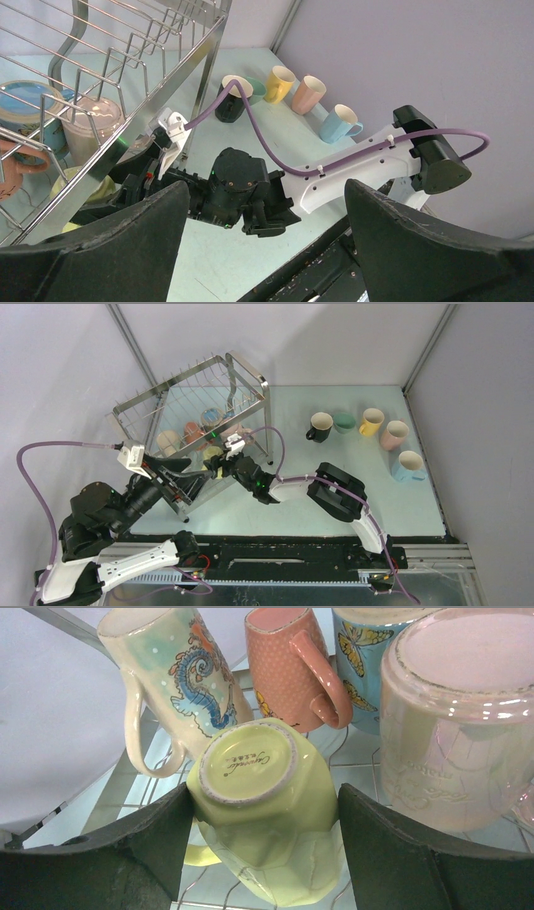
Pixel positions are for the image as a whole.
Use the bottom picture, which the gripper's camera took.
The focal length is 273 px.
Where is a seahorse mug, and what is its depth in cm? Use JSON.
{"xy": [176, 671], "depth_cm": 20.7}
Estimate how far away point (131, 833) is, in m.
0.081
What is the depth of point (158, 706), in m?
0.228
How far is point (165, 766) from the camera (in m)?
0.268
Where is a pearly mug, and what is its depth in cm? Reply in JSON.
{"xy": [453, 721], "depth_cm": 11.4}
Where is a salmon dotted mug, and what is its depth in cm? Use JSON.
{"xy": [283, 665], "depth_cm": 21.6}
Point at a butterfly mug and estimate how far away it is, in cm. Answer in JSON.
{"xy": [359, 665], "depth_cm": 19.4}
